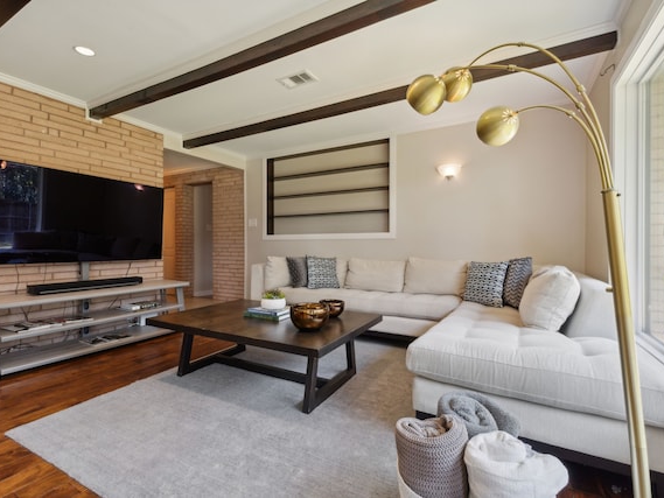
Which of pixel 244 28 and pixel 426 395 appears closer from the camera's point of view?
pixel 426 395

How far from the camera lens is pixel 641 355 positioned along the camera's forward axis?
1.71m

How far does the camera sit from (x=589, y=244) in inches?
125

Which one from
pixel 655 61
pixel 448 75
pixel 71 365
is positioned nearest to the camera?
pixel 448 75

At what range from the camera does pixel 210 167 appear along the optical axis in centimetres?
574

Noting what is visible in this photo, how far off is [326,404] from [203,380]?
0.92 metres

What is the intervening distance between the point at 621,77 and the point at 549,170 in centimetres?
145

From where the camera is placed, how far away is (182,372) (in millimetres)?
2426

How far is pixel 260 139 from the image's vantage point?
454 centimetres

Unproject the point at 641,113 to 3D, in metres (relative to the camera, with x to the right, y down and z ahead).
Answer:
(1.95, -0.85, 2.20)

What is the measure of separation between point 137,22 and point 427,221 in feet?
10.8

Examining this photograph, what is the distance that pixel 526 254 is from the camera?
11.9ft

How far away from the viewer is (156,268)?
13.2 ft

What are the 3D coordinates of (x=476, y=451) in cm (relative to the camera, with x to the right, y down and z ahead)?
(46, 64, 108)

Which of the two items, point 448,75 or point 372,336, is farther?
point 372,336

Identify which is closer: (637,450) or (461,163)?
(637,450)

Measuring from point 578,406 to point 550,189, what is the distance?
2738mm

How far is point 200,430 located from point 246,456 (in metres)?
0.36

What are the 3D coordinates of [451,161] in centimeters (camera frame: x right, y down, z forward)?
(138, -102, 397)

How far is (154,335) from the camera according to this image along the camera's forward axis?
3.38 metres

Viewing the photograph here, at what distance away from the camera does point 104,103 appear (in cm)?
328

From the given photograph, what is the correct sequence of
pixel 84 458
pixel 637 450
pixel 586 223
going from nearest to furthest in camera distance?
pixel 637 450, pixel 84 458, pixel 586 223

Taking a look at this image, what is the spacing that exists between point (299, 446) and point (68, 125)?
11.9 feet
